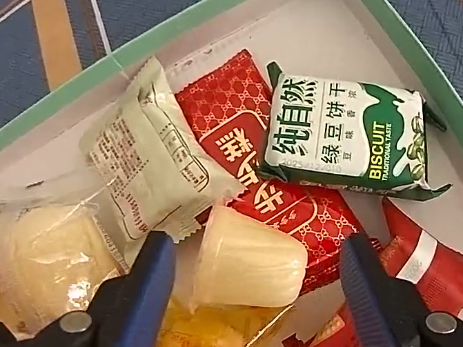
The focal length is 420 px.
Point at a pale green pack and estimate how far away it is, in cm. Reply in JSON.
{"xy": [358, 137], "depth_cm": 15.6}
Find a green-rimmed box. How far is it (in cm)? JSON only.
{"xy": [308, 12], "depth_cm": 21.4}
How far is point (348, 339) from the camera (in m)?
0.140
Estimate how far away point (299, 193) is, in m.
0.175
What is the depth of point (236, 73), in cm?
20.5
